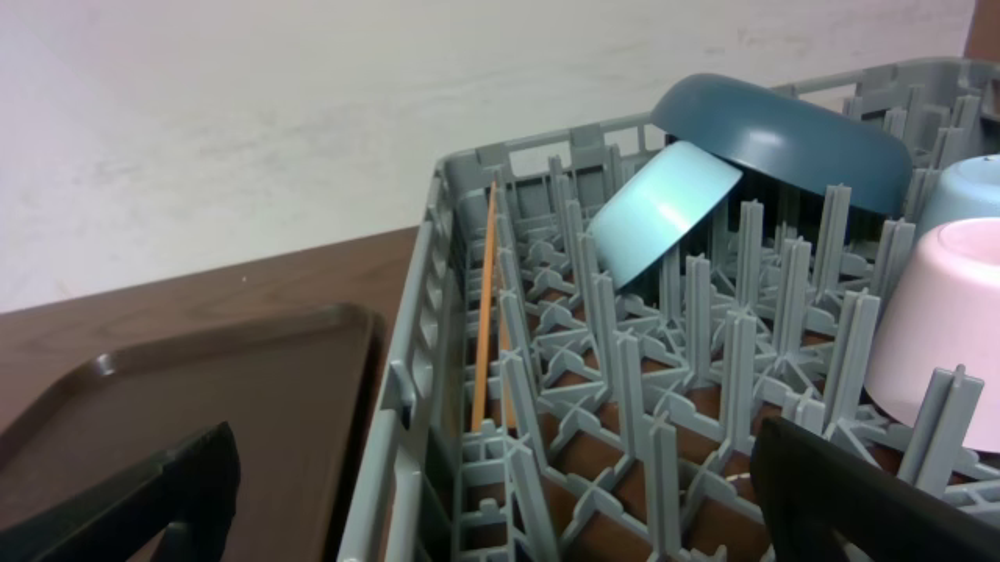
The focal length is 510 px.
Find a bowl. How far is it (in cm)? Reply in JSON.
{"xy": [672, 194], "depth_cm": 31.3}
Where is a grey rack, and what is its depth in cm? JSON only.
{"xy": [747, 337], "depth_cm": 23.1}
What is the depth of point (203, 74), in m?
0.523
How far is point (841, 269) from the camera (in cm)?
33.9
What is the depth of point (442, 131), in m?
0.566
